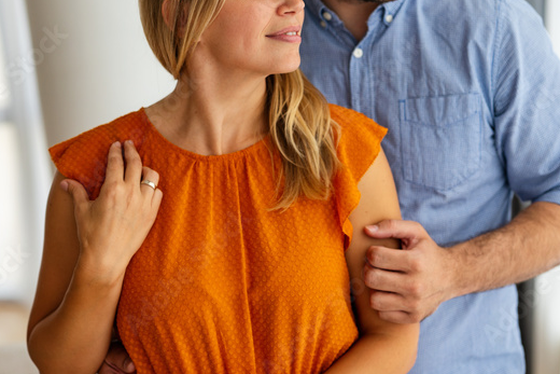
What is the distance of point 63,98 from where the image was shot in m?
2.93

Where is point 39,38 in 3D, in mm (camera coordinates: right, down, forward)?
(-961, -593, 2876)

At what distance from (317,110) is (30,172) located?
10.1 feet

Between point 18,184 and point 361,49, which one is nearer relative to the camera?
point 361,49

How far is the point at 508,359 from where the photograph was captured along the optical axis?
4.74 ft

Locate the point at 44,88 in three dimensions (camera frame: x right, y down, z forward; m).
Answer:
(-0.96, -0.40, 2.95)

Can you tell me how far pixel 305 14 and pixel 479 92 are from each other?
1.19 ft

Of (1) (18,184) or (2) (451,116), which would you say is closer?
(2) (451,116)

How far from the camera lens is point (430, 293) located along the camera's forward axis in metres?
1.17

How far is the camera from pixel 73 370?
1.19 m

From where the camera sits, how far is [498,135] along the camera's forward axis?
4.47ft

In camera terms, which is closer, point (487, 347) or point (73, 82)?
point (487, 347)

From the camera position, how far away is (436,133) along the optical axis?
1.33 m

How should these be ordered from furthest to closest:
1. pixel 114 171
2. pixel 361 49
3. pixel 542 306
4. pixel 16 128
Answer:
pixel 16 128 → pixel 542 306 → pixel 361 49 → pixel 114 171

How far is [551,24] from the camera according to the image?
6.40ft

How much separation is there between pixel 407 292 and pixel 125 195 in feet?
1.47

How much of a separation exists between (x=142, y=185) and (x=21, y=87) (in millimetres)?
2963

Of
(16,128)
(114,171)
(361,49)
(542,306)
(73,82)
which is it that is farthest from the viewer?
(16,128)

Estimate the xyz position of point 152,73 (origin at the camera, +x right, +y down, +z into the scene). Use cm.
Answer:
(-48, -43, 275)

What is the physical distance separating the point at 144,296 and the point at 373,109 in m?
0.54

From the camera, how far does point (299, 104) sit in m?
1.19

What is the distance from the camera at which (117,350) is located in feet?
3.99

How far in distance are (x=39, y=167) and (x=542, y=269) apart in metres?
3.11
